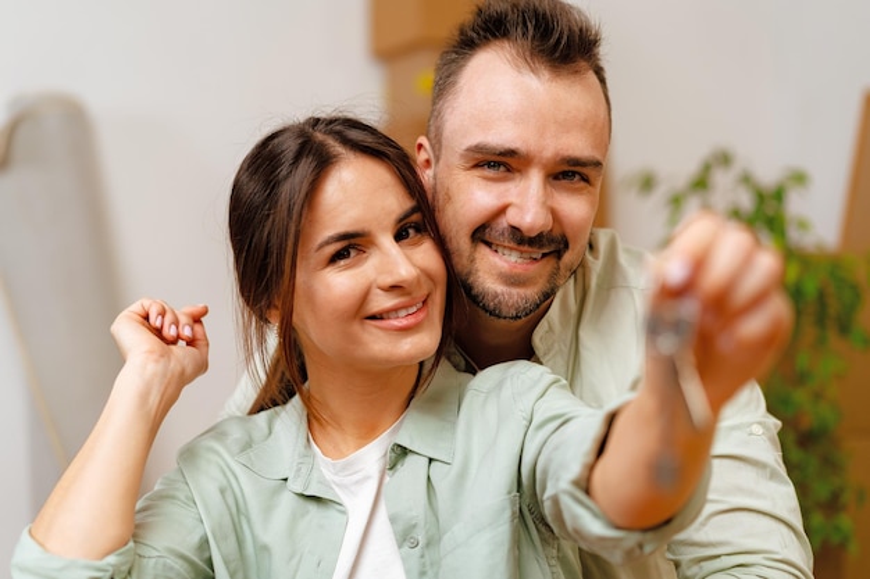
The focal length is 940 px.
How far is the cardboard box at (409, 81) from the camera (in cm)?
249.4
